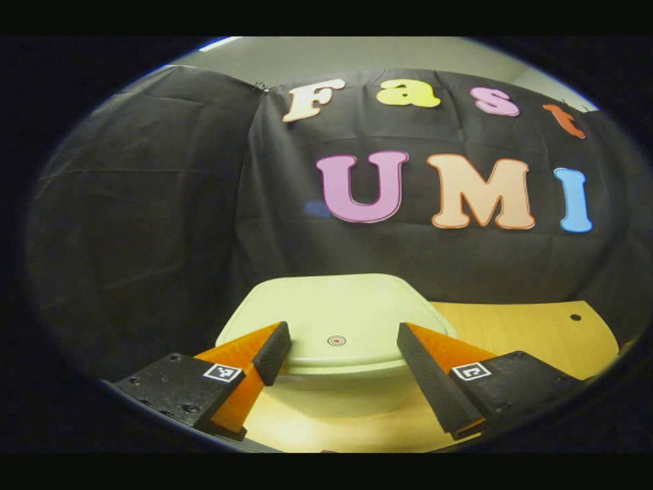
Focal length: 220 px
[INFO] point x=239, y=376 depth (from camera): 0.071 m.
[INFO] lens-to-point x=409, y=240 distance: 0.680 m.
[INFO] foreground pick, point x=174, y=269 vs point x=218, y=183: Point x=174, y=269.
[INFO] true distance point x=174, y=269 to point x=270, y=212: 0.468 m.
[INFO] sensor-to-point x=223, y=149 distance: 0.744 m.
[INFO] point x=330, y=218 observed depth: 0.790 m.
